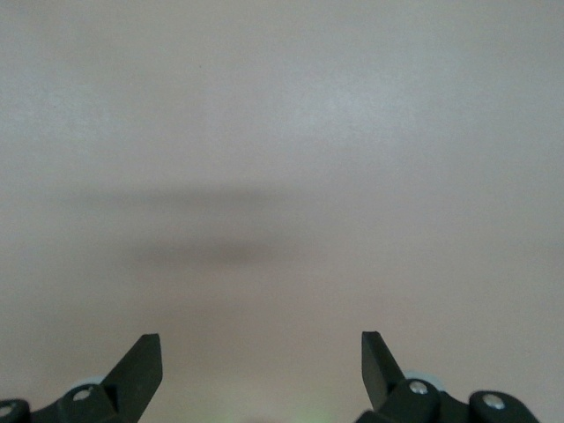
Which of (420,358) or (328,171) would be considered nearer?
(328,171)

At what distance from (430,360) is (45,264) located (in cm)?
72.9

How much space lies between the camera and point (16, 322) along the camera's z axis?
2.060 ft

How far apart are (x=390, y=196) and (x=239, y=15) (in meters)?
0.375

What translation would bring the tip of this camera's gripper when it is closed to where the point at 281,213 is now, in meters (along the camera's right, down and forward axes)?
(0.006, -0.058, 0.422)

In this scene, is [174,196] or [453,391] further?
[453,391]

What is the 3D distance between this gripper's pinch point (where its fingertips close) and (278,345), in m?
0.508

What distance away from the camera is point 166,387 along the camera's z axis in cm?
64.9

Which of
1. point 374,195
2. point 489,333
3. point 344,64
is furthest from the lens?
point 489,333

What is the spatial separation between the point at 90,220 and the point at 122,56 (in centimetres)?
27.9

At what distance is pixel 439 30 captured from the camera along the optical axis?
516 millimetres

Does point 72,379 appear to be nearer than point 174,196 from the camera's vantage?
No

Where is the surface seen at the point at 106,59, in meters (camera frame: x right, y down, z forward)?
(-0.281, -0.242, 0.534)

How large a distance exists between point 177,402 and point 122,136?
19.88 inches

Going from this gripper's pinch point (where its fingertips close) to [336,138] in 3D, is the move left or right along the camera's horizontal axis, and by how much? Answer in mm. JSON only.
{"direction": "right", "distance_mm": 95}

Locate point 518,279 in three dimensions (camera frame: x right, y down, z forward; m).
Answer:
(0.415, 0.119, 0.598)

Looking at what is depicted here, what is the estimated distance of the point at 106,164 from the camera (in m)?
0.570

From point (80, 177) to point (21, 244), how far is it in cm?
17.1

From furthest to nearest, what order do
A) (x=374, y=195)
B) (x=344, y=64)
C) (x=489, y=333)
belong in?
(x=489, y=333) → (x=374, y=195) → (x=344, y=64)

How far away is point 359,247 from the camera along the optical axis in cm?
59.5

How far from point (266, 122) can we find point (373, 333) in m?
0.461

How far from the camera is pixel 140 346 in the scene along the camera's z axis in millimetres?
136

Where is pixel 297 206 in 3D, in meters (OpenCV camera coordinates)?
(0.022, -0.011, 0.583)

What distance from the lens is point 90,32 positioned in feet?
1.724

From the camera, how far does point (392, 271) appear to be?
601mm

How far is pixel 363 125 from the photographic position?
55.0cm

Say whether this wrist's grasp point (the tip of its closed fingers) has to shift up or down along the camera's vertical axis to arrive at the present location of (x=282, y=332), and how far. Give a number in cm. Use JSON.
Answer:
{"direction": "down", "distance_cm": 16.2}
